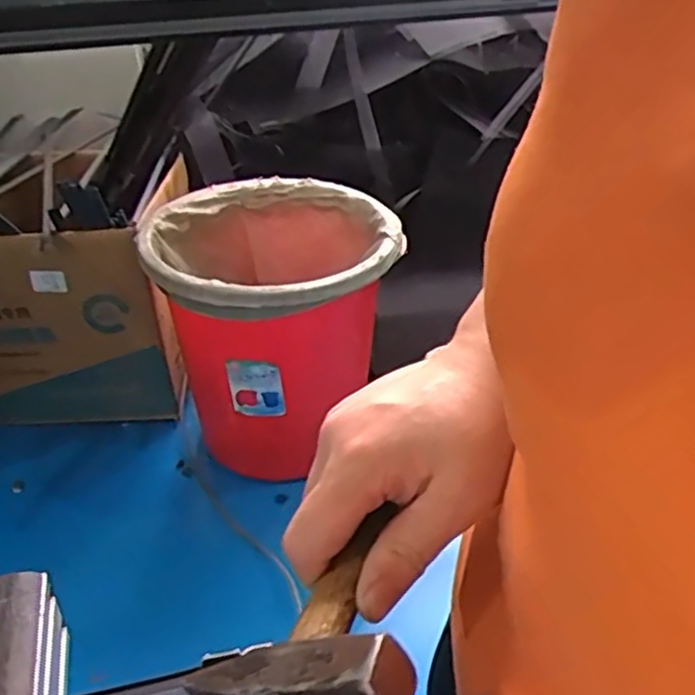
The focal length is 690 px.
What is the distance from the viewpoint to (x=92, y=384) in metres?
1.572

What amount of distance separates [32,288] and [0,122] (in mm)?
788

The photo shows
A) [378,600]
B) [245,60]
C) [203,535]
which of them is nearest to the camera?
[378,600]

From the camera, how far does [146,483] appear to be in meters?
1.520

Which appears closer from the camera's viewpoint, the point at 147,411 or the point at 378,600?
the point at 378,600

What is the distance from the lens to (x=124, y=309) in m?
1.482

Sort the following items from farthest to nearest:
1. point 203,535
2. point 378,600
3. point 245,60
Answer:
point 245,60 > point 203,535 > point 378,600

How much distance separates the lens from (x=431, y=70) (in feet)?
6.171

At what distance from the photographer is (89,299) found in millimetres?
1441

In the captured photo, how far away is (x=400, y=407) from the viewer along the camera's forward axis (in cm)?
28.8

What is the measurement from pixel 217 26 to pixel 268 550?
1067mm

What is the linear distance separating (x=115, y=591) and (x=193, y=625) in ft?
0.582

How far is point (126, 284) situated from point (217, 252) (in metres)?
0.204

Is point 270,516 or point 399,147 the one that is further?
point 399,147

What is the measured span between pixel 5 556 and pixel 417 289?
43.97 inches

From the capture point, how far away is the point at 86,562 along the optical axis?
143.0 centimetres

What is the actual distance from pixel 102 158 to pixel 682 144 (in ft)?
5.741

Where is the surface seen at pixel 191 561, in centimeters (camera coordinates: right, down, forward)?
(-33.3, 45.8, 146.7)

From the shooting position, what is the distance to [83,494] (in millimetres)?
1497

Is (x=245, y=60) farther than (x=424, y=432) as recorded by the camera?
Yes

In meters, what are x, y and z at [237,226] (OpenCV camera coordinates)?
(-0.238, -0.262, 1.486)

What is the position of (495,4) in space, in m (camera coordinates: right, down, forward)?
(0.300, -0.695, 1.397)

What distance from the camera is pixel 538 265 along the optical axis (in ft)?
0.581
